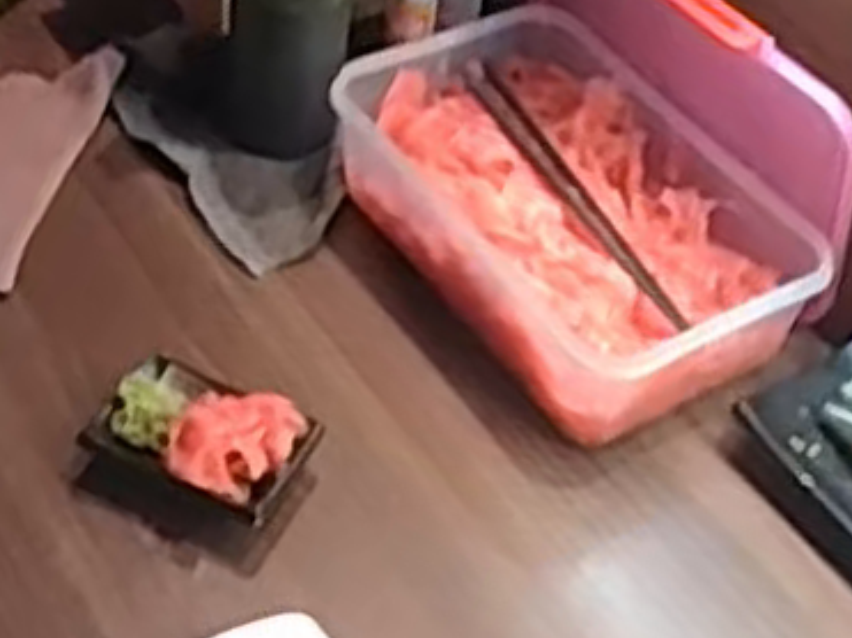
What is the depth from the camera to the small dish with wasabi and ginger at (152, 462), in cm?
75.9
